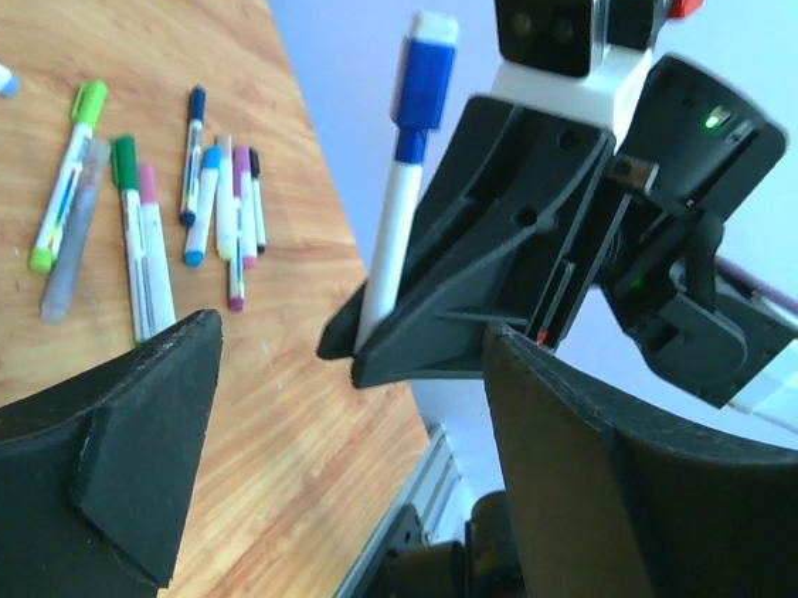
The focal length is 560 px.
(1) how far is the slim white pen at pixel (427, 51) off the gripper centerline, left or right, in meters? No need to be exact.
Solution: For the slim white pen at pixel (427, 51): 0.02 meters to the right.
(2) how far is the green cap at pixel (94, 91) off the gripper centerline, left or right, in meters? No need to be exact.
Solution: For the green cap at pixel (94, 91): 0.16 meters to the left.
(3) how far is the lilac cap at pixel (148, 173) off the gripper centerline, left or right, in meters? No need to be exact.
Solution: For the lilac cap at pixel (148, 173): 0.13 meters to the left.
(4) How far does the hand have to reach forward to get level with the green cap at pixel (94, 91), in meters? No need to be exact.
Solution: Roughly 0.21 meters ahead of the tips.
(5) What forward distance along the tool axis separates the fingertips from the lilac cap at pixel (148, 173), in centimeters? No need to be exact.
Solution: Roughly 18 centimeters ahead of the tips.
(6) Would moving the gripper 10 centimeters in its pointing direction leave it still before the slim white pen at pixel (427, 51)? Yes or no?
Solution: No.
